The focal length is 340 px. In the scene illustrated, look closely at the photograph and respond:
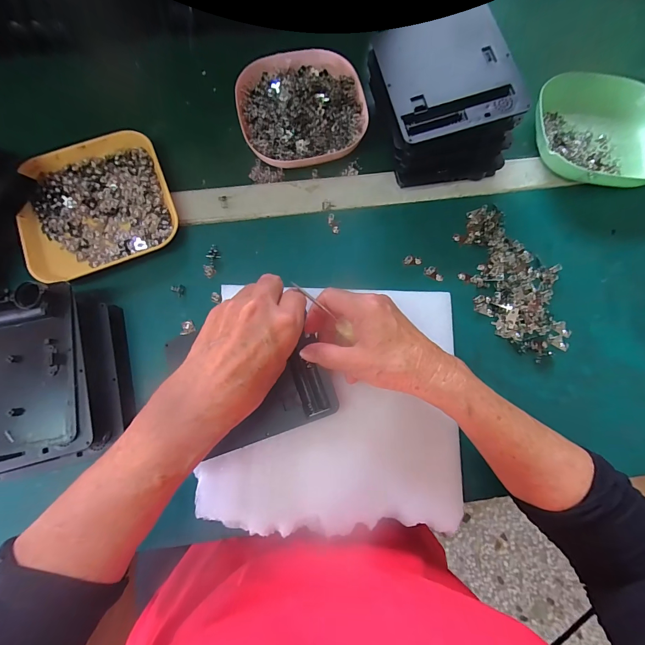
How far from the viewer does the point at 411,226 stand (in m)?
0.359

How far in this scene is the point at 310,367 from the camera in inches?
12.14

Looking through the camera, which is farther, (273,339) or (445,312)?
(445,312)

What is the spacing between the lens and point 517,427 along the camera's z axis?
249 millimetres

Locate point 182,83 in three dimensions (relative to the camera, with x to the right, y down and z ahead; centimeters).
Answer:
(-16.3, -27.7, 39.2)

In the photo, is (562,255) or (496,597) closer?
(562,255)

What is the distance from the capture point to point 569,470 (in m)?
0.239

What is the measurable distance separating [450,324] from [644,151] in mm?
294

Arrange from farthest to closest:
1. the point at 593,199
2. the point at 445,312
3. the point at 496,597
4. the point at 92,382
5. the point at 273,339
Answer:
the point at 496,597
the point at 593,199
the point at 445,312
the point at 92,382
the point at 273,339

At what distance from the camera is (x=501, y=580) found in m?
0.947

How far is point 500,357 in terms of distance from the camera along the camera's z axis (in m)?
0.338

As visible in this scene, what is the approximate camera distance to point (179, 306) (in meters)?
0.335

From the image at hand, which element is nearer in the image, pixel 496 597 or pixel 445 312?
pixel 445 312

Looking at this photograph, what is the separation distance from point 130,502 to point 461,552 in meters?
1.063

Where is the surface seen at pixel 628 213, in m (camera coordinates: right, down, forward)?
(0.330, -0.117, 0.364)

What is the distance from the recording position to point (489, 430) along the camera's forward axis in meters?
0.249

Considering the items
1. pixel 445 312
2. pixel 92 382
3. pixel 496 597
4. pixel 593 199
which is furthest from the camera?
pixel 496 597

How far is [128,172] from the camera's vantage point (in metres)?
0.356

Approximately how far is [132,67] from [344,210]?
301 millimetres

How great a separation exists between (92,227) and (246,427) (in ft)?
0.844

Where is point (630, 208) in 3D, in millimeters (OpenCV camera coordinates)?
(332, -123, 364)

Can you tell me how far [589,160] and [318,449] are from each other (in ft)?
1.344

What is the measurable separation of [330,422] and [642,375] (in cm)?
31.4
